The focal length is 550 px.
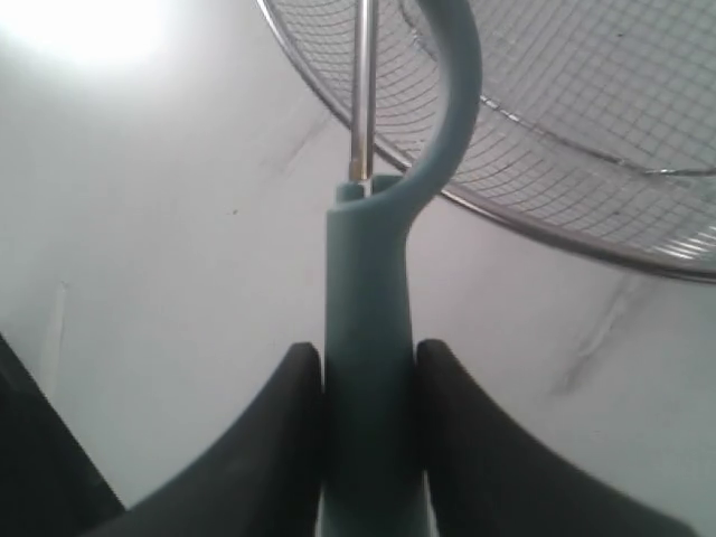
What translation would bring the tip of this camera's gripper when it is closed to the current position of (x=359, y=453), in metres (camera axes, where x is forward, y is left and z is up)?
(-0.023, -0.001, -0.005)

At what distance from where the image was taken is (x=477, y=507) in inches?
2.41

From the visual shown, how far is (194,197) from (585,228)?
0.227m

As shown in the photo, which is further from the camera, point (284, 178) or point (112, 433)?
point (112, 433)

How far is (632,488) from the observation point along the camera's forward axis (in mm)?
211

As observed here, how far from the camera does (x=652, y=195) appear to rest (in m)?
0.221

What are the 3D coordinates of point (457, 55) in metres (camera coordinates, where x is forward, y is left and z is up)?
(0.123, -0.022, 0.042)

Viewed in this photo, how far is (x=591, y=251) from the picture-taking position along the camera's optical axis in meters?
0.165

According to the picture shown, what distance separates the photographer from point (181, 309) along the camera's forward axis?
33.4 centimetres

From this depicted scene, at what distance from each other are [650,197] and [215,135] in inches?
9.53

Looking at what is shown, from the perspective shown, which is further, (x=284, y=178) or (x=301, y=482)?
(x=284, y=178)

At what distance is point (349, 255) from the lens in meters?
0.109

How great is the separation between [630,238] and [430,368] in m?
0.159

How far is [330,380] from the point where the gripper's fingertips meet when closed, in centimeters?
1.8

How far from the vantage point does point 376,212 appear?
111 millimetres

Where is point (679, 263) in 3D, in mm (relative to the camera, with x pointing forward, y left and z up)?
(155, -90, -5)

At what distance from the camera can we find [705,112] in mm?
215

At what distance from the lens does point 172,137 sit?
361 millimetres

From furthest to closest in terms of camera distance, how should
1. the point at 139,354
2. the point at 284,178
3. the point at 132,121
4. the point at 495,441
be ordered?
the point at 132,121, the point at 139,354, the point at 284,178, the point at 495,441

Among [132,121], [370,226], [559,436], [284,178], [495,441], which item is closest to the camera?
[495,441]

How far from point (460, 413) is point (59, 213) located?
1.313 feet

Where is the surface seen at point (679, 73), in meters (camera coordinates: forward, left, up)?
(0.222, -0.129, 0.069)

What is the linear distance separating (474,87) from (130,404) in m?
0.306

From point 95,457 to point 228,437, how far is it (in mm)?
321

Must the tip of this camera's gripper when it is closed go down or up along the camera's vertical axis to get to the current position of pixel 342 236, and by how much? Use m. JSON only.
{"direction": "up", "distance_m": 0.034}

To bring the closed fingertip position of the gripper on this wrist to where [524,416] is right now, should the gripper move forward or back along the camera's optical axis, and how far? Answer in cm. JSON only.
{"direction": "forward", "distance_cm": 11.2}
